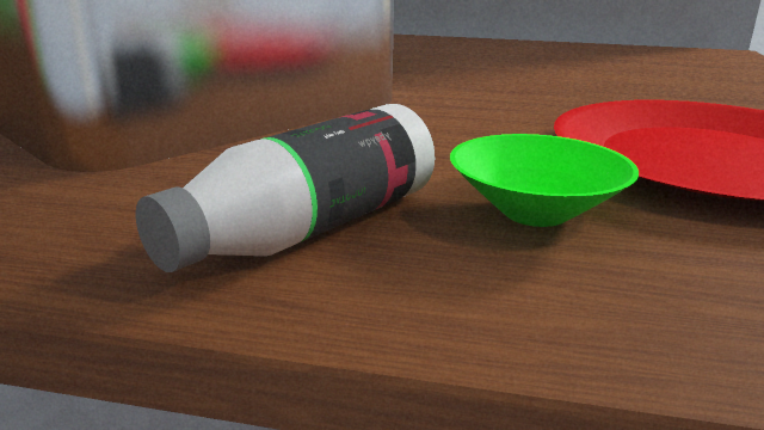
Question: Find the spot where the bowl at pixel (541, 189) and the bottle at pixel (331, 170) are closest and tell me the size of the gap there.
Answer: Around 0.8cm

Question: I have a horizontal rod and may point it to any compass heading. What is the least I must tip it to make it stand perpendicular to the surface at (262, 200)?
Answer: Around 23°

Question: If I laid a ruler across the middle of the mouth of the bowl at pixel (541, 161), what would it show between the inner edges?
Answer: Around 8.4cm

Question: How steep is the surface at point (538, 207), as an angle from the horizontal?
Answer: Around 44°

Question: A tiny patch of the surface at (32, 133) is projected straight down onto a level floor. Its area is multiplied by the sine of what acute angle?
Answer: Around 0°

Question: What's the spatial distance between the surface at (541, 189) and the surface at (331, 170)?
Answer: Around 12.4cm

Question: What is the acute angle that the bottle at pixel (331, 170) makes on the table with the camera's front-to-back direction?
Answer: Around 41°

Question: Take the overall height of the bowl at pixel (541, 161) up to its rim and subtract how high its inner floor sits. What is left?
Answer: Around 2.5cm

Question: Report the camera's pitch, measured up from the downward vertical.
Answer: Around 66°

